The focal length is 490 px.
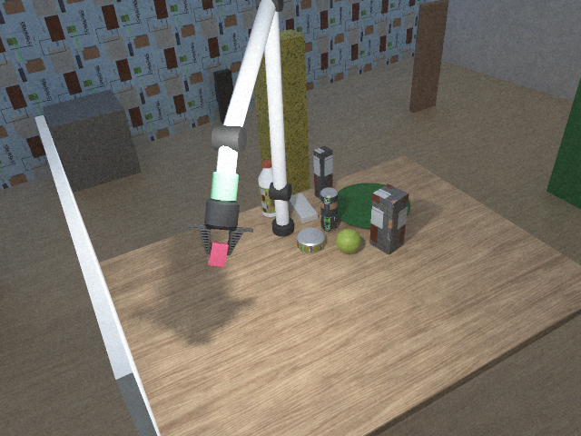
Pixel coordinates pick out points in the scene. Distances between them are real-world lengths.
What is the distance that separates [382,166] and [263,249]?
61.4 cm

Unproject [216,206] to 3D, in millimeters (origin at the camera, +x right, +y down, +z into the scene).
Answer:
(-147, -23, 981)

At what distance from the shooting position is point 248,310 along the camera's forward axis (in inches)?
50.33

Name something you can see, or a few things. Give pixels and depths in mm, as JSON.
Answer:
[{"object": "can", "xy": [310, 240], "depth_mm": 1441}, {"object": "box", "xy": [302, 208], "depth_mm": 1595}]

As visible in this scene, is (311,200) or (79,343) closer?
(311,200)

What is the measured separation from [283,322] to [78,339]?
1631mm

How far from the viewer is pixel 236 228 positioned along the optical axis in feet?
3.347

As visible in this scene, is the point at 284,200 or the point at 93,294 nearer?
the point at 93,294

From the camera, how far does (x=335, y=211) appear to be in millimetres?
1481

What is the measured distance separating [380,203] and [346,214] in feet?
0.771

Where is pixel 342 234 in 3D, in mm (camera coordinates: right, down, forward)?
(149, 48, 1409)

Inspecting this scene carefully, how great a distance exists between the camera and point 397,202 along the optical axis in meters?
1.324

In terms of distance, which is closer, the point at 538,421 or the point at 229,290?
the point at 229,290

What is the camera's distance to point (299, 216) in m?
1.575

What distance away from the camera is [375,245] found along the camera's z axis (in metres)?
1.450

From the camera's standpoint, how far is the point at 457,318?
1.219 meters

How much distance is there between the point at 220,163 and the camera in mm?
989

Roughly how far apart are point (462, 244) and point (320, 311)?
1.608 ft
